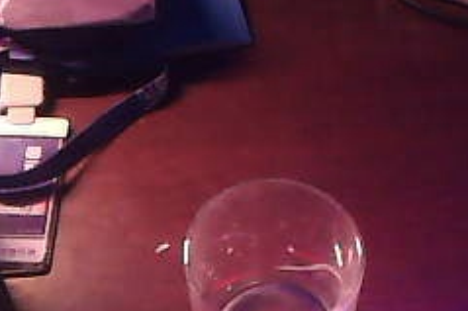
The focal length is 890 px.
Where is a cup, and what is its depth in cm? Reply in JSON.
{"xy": [273, 245], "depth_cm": 44.3}
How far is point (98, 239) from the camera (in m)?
0.496
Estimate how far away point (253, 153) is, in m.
0.535
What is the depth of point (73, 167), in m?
0.527
